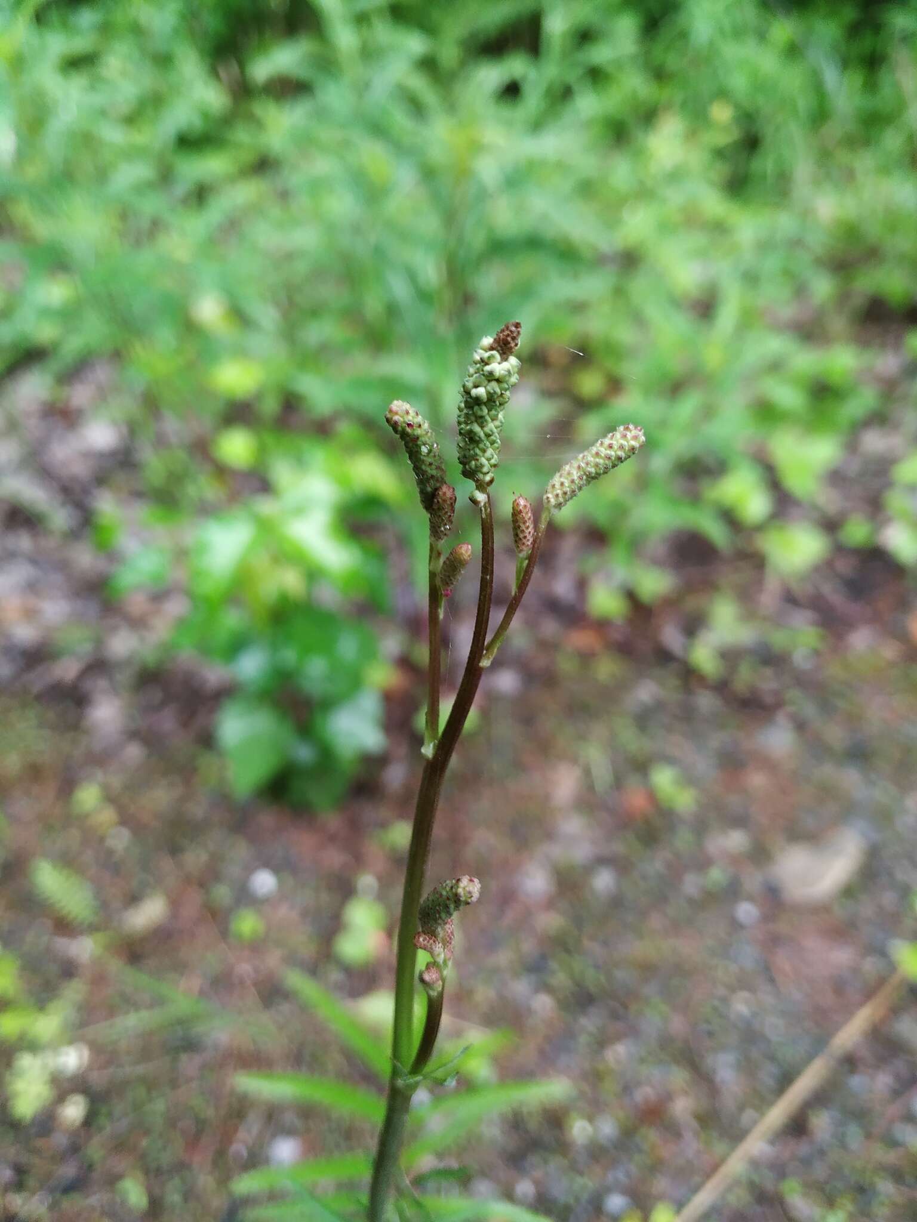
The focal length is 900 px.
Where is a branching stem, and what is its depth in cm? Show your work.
Pixel: (517, 591)
Edges: (483, 666), (550, 511)
Apparent size = sqrt((550 - 483)**2 + (666 - 511)**2) = 169 px
Real size ~ 2.3 cm
Distance from the camera = focal length * real size / apparent size = 900 * 2.3 / 169 = 12.2 cm
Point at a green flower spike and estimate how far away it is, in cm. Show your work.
Pixel: (487, 406)
Edges: (471, 499), (506, 323)
Apparent size = sqrt((506 - 471)**2 + (499 - 323)**2) = 179 px
Real size ~ 2.1 cm
Distance from the camera = focal length * real size / apparent size = 900 * 2.1 / 179 = 10.6 cm
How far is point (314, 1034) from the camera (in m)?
0.300
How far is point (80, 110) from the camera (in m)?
0.297
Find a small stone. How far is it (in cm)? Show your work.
Pixel: (818, 868)
Edges: (777, 888), (866, 842)
Apparent size = sqrt((866 - 777)**2 + (888 - 842)**2) = 100 px
Real size ~ 3.6 cm
Distance from the camera = focal length * real size / apparent size = 900 * 3.6 / 100 = 32.4 cm
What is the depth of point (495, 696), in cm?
41.0
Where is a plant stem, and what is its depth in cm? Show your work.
Pixel: (434, 648)
Edges: (427, 758), (434, 540)
Apparent size = sqrt((434 - 427)**2 + (758 - 540)**2) = 218 px
Real size ~ 3.1 cm
Distance from the camera = focal length * real size / apparent size = 900 * 3.1 / 218 = 12.8 cm
